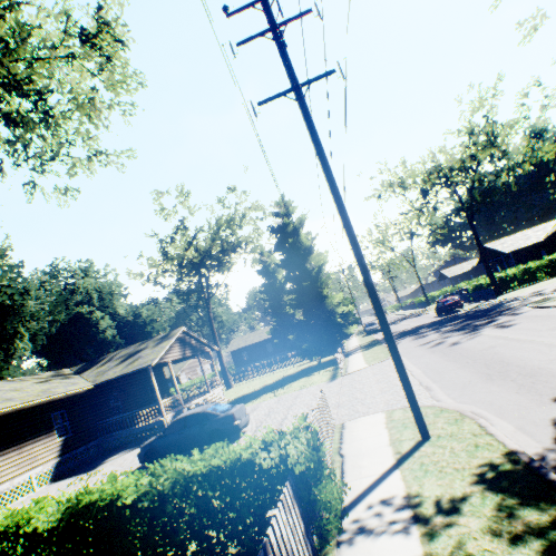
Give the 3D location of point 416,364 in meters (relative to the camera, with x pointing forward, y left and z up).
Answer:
(16.67, -6.60, -4.21)

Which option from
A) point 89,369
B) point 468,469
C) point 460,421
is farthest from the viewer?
point 89,369

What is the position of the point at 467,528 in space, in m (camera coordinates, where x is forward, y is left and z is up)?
(4.35, -2.47, -3.27)

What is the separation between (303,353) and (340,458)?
24.3 m

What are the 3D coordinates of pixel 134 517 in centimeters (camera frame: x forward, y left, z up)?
(550, 235, -392)

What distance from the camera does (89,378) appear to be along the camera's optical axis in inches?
942

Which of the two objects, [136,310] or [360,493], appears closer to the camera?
[360,493]

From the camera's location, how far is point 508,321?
20293mm

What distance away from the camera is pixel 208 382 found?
97.1ft

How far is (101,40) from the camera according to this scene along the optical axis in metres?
13.2

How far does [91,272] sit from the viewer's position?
185 ft

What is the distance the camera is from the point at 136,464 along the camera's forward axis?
1590 centimetres

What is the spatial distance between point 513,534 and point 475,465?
1.92m

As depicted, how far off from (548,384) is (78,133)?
1607 centimetres

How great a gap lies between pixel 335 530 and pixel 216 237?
1465 inches

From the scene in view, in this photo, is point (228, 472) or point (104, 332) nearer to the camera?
point (228, 472)

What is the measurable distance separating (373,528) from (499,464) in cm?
241

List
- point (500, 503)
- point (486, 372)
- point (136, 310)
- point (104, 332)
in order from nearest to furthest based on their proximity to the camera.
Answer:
point (500, 503)
point (486, 372)
point (104, 332)
point (136, 310)

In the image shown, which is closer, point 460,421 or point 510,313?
point 460,421

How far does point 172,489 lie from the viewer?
18.0ft

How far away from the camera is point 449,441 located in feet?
23.2

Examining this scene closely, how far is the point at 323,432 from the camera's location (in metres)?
8.64

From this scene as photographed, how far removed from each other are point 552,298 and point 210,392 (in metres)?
25.6
